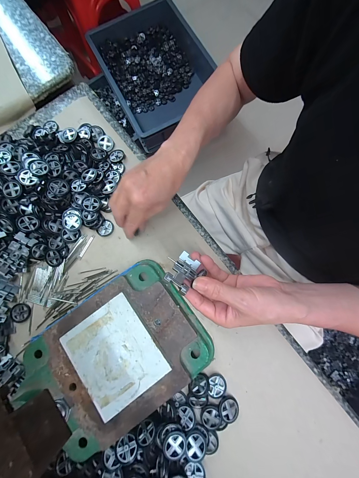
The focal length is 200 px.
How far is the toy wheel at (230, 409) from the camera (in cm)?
25.3
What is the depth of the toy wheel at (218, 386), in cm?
26.0
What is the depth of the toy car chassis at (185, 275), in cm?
23.8
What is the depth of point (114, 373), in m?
0.230
